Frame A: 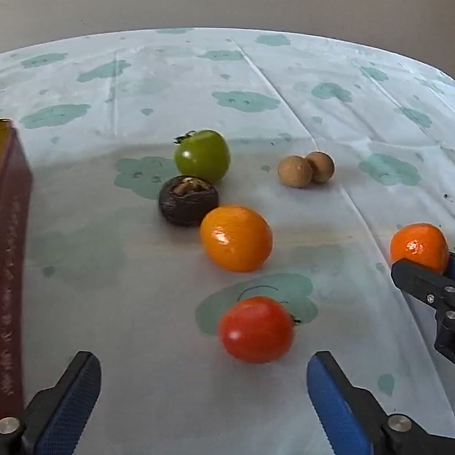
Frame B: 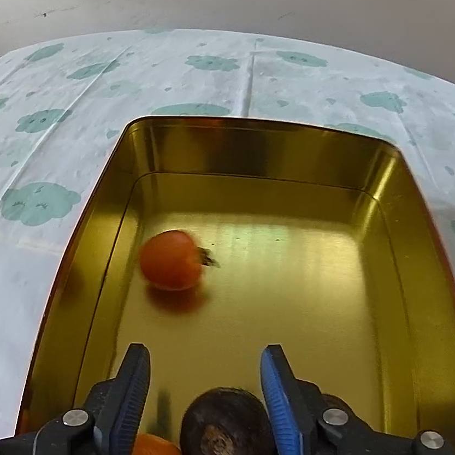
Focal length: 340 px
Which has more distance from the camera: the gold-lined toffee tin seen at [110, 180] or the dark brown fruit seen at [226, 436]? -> the gold-lined toffee tin
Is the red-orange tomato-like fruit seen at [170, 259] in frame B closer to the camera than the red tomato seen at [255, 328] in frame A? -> no
